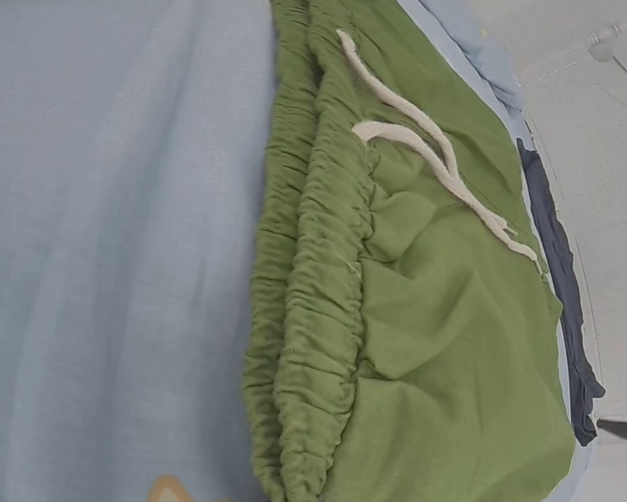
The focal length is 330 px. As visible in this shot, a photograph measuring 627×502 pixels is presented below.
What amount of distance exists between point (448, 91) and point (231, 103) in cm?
16.9

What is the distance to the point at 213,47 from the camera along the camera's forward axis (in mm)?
131

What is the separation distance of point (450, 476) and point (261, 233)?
108 mm

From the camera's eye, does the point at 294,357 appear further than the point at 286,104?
No

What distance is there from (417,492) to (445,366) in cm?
4.7

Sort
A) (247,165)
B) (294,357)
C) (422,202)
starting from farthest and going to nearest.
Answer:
1. (422,202)
2. (247,165)
3. (294,357)

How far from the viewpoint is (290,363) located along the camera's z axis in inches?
3.31

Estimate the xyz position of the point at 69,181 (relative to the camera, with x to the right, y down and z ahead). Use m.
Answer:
(-0.061, -0.021, 0.074)

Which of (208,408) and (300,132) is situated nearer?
(208,408)

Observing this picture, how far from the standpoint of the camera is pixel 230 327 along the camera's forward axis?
3.60 inches

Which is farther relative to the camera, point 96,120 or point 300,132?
point 300,132

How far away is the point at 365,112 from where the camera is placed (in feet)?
0.49

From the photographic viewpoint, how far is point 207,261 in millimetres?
95

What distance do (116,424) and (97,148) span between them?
2.86 inches

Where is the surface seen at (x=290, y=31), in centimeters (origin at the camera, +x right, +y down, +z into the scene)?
(-1.0, -11.1, 15.7)

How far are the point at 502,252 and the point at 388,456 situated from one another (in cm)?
19.2

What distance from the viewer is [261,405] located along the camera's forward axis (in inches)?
3.21

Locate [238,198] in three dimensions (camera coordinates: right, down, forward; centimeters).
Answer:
(-2.5, -1.8, 11.1)

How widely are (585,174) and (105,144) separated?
128.8cm

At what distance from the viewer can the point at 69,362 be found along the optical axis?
0.06 meters

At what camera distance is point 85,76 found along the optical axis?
0.284 ft

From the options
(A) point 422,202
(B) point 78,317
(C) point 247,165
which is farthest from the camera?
(A) point 422,202

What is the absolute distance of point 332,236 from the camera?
106 millimetres
